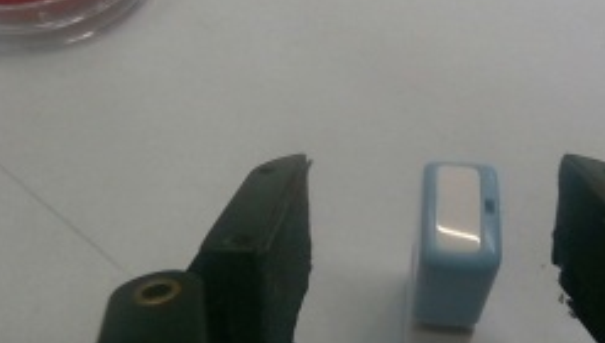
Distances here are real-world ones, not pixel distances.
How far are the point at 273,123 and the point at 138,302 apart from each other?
12.5 cm

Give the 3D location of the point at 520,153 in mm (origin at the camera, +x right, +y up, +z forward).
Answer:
(73, 6, 171)

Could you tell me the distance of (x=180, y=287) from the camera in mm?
70

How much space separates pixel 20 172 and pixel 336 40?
0.387ft

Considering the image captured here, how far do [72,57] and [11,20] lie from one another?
0.022 metres

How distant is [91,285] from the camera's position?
6.42 inches

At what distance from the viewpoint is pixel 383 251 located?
0.517ft

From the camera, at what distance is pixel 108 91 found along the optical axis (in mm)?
205

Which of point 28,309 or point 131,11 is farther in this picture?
point 131,11

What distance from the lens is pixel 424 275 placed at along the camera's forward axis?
0.098m

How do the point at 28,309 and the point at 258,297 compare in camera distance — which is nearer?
the point at 258,297

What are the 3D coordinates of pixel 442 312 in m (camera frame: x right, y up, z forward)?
(0.029, -0.029, 0.109)

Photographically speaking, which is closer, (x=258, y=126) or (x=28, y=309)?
(x=28, y=309)

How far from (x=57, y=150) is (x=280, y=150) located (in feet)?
0.245

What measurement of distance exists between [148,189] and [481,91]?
0.390ft

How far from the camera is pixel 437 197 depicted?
0.097m

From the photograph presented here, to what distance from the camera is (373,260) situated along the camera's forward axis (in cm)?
15.6

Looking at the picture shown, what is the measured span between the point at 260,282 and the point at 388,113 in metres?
0.125

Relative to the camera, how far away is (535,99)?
0.183m

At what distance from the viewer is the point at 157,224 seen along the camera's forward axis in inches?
6.76

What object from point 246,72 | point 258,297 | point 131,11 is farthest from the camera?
point 131,11

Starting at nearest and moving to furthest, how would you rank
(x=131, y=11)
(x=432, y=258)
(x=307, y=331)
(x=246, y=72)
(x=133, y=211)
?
(x=432, y=258) < (x=307, y=331) < (x=133, y=211) < (x=246, y=72) < (x=131, y=11)

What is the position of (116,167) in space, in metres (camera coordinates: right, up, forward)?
(-0.060, 0.001, 0.185)
